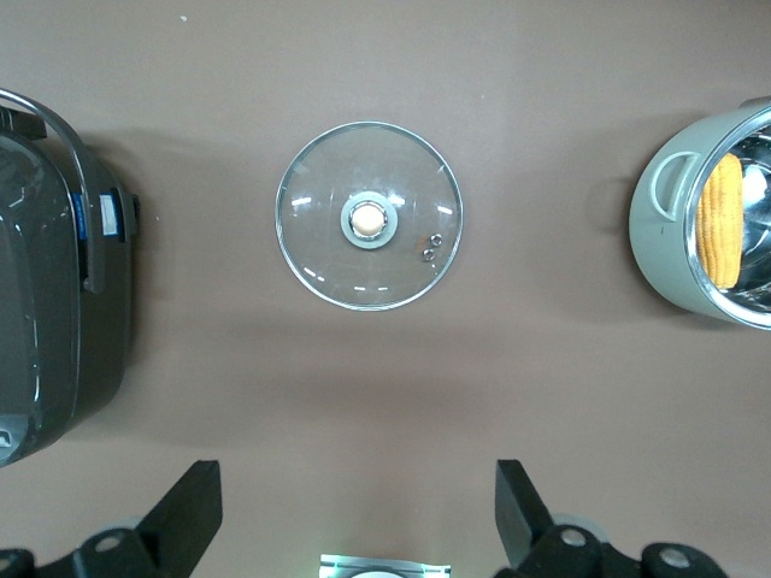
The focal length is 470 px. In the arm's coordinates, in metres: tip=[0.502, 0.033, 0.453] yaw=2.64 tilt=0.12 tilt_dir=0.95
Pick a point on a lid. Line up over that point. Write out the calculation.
Lid: at (370, 207)
Going straight down, the gripper lands at: (386, 270)
Gap right in the picture ≈ -0.017 m
Gap up in the picture ≈ 0.083 m
Picture right, in the arm's axes = (cos(yaw), sin(yaw)) = (cos(2.64), sin(2.64)) = (-0.877, 0.481)
Picture up, in the arm's axes = (-sin(yaw), cos(yaw)) = (-0.481, -0.877)
Move = gap right × picture right + gap up × picture up = -0.017 × (-0.877, 0.481) + 0.083 × (-0.481, -0.877) = (-0.025, -0.081) m
Goal = tip + move = (0.502, 0.033) + (-0.025, -0.081) = (0.477, -0.048) m
Distance to move = √((-0.025)² + (-0.081)²) = 0.085 m
Lined up before the move (within 0.02 m)? 0.085 ≥ 0.02, so no
